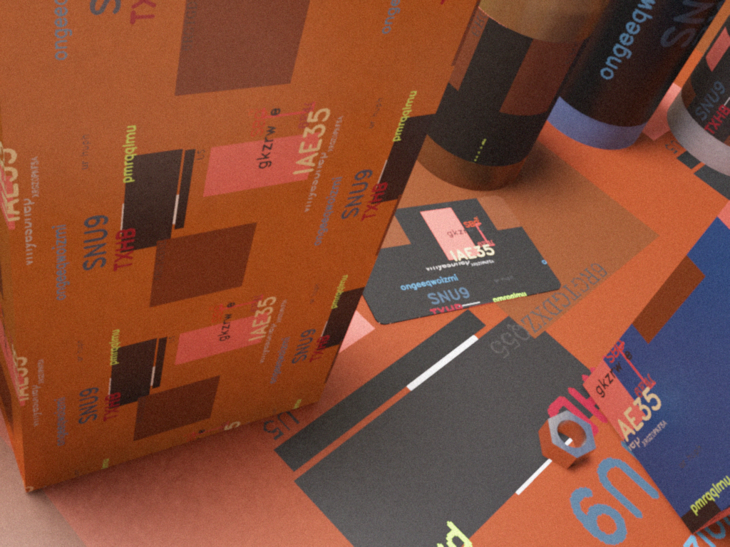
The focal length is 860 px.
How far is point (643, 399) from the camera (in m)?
0.292
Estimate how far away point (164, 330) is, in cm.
21.0
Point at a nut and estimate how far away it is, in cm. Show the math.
Position in the image: (572, 431)
Endpoints: (543, 425), (589, 454)
Apparent size = √((589 − 543)² + (454 − 425)²) = 54 px
True size ≈ 1.8 cm
Depth = focal length × true size ÷ apparent size = 860 × 1.8 ÷ 54 = 28.7 cm
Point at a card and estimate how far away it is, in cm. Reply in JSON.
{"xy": [454, 261], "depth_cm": 34.2}
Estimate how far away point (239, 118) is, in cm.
16.7
